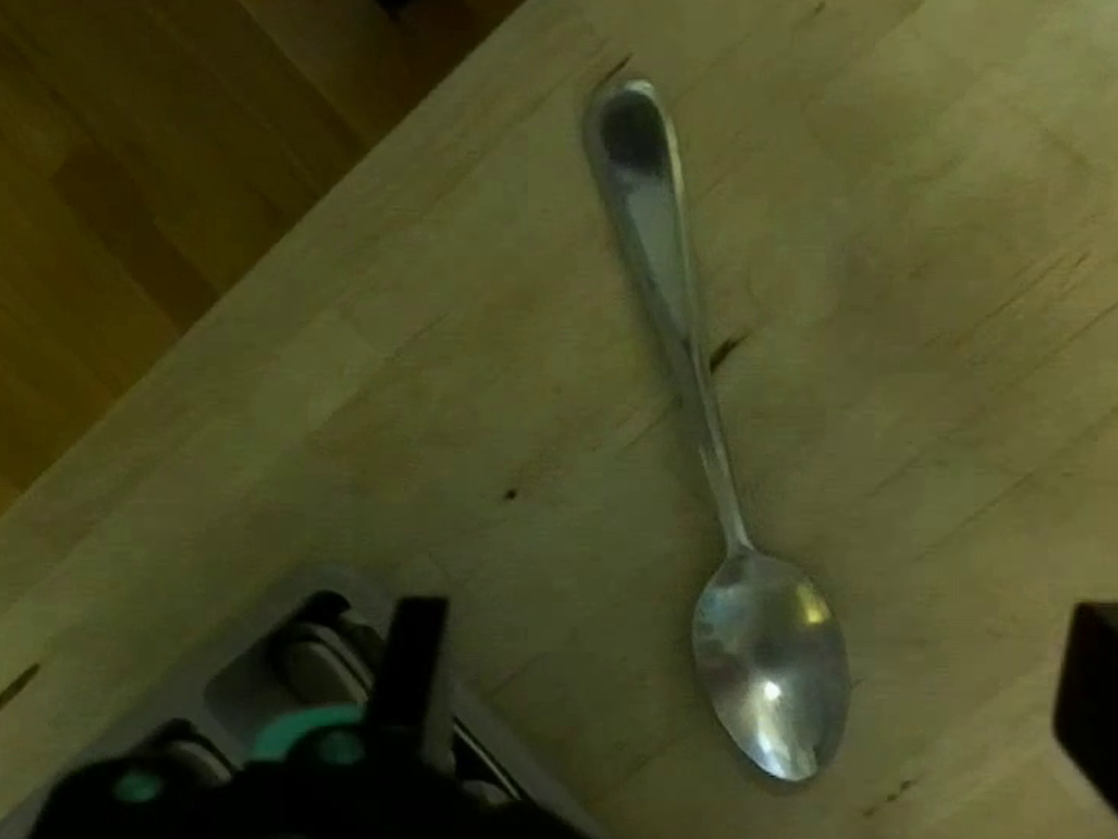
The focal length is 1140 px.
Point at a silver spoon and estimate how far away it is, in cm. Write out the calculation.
Position in the image: (771, 667)
Endpoints: (589, 112), (810, 776)
Span in pixels = √((810 − 589)² + (776 − 112)²) = 700 px
Actual span ≈ 18.9 cm
Distance = focal length × actual span / span in pixels = 1140 × 18.9 / 700 = 30.8 cm
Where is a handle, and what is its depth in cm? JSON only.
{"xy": [627, 130], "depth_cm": 29.8}
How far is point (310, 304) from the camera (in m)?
0.319
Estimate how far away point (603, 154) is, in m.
0.300
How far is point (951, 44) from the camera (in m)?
0.287
